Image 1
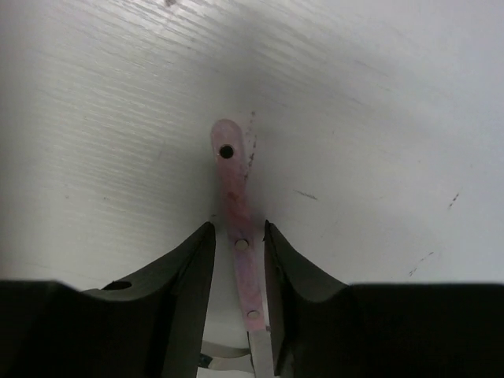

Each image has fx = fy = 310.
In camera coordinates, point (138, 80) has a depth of 0.120 m.
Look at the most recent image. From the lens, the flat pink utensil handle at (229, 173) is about 0.139 m away.
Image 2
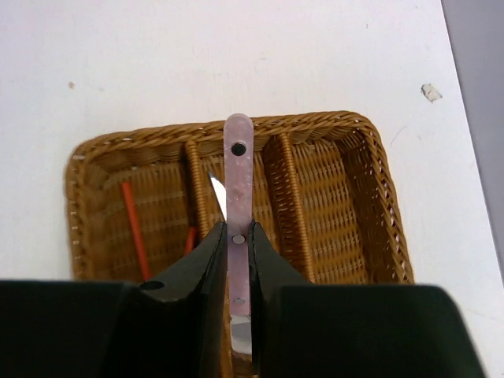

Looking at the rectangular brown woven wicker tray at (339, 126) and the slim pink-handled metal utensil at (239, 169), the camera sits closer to the slim pink-handled metal utensil.
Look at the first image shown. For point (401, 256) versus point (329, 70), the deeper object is point (401, 256).
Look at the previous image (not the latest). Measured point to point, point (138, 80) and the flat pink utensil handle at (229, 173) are 0.053 m apart.
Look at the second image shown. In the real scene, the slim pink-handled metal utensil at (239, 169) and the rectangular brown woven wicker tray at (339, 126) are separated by 0.211 m, point to point.
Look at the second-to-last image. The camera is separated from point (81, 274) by 0.157 m.
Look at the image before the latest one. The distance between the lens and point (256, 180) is 0.143 m.
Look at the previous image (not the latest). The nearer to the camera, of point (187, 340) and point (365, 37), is point (187, 340).
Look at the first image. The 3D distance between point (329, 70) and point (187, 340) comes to 0.111 m.
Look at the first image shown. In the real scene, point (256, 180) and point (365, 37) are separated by 0.074 m, point to point.
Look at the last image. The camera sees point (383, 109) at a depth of 0.391 m.
